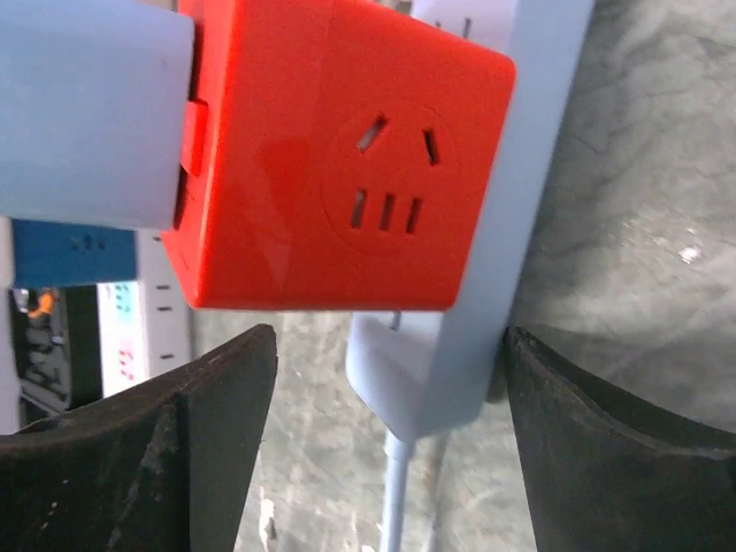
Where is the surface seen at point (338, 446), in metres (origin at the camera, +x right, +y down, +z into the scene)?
(-0.012, 0.074, 0.219)

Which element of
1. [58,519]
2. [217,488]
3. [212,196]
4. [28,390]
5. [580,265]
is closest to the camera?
[58,519]

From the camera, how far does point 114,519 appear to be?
71 mm

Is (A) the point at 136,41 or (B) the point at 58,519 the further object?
(A) the point at 136,41

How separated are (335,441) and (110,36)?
177 mm

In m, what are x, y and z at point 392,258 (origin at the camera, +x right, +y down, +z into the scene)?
(0.005, -0.004, 0.104)

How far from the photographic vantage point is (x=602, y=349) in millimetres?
130

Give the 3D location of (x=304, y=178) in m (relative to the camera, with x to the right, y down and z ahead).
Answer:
(-0.011, -0.017, 0.089)

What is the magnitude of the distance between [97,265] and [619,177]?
27.5 centimetres

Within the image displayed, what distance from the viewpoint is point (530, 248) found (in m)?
0.144

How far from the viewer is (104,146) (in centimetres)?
9.2

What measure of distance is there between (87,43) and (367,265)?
0.061 metres

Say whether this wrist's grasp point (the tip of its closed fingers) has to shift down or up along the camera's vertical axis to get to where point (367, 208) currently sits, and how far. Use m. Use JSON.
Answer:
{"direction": "up", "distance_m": 0.031}

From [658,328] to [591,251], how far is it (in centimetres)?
2.6

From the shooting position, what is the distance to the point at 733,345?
10.7 cm

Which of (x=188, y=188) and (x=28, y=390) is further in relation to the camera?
(x=28, y=390)

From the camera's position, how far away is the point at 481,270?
5.00 inches

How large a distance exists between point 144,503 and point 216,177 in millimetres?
51

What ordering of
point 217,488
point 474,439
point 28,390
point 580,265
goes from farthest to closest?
1. point 28,390
2. point 474,439
3. point 580,265
4. point 217,488

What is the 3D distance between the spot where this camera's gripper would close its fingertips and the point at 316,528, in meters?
0.135

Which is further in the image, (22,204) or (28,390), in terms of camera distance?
(28,390)

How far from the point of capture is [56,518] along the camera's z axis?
6.1 cm

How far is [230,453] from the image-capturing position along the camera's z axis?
0.113m

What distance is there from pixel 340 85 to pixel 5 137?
5.6cm

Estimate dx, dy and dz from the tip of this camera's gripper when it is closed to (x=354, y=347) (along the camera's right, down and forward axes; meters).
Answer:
(-0.011, 0.005, 0.013)

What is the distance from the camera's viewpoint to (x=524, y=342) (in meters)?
0.124

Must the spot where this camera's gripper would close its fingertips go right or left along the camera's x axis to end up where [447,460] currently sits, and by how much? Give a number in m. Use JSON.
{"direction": "right", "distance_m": 0.021}
